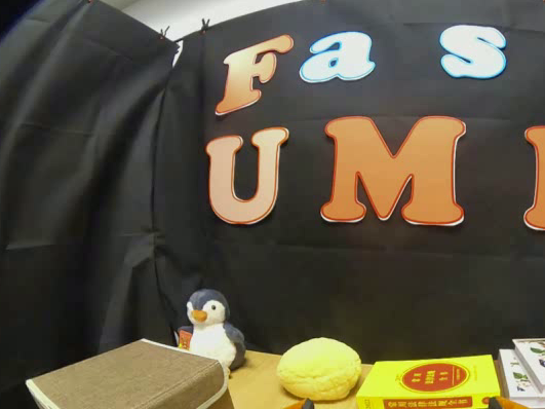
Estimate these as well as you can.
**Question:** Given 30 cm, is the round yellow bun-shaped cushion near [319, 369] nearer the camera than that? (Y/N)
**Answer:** N

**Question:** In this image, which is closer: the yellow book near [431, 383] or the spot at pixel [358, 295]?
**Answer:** The yellow book near [431, 383], it seems.

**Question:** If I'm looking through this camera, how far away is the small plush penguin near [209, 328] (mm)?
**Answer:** It's about 730 mm away.

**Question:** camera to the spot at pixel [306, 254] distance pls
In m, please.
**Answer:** Roughly 0.90 m from the viewpoint.

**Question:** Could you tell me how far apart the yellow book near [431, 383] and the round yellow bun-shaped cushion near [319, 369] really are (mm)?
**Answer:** Around 211 mm.

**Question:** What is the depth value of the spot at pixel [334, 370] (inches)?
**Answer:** 21 in from the camera.

